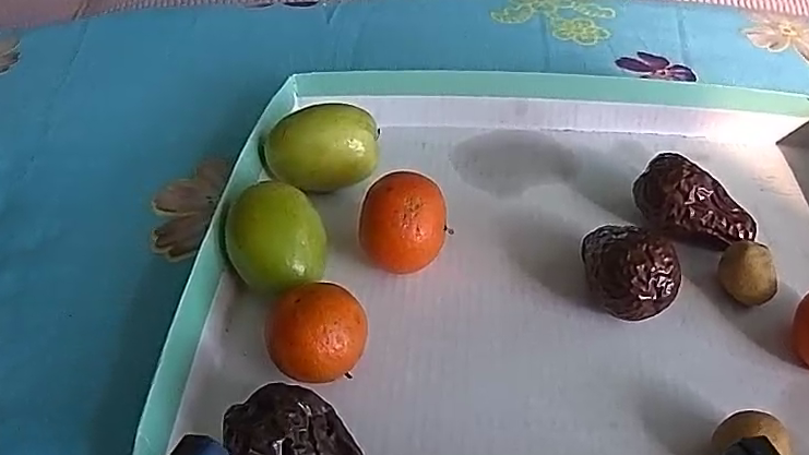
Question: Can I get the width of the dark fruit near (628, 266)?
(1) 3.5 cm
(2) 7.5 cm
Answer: (1)

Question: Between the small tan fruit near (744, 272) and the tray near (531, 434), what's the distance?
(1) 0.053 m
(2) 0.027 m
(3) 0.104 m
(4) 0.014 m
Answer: (3)

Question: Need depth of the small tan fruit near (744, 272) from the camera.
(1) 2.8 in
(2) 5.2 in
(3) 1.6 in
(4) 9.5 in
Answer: (4)

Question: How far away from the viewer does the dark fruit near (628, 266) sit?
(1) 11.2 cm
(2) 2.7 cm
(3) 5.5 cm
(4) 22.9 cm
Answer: (4)

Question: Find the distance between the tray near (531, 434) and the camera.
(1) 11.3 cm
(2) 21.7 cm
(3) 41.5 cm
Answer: (2)

